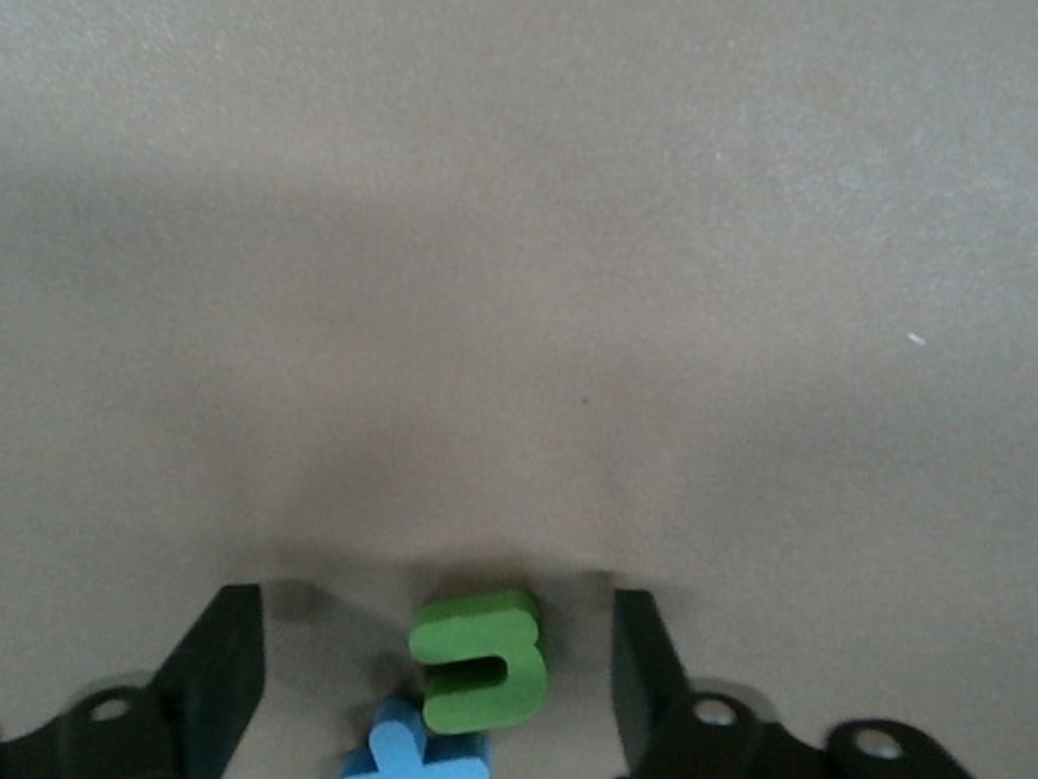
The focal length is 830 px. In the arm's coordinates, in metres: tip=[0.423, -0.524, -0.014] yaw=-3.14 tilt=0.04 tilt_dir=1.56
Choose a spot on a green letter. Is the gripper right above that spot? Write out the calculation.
Green letter: at (481, 659)
Going straight down, the gripper lands at: (435, 654)
Offset right in the image ≈ 0.010 m
Offset up in the image ≈ 0.003 m
Image right, in the arm's axes = (cos(yaw), sin(yaw)) = (cos(-3.14), sin(-3.14)) = (-1.000, -0.002)
Image up, in the arm's axes = (-sin(yaw), cos(yaw)) = (0.002, -1.000)
Move = offset right × image right + offset up × image up = 0.010 × (-1.000, -0.002) + 0.003 × (0.002, -1.000) = (-0.010, -0.003) m
Goal = tip + move = (0.423, -0.524) + (-0.010, -0.003) = (0.413, -0.527) m
Length of the move = √((-0.010)² + (-0.003)²) = 0.010 m
Lined up (within 0.02 m)? 0.010 < 0.02, so yes
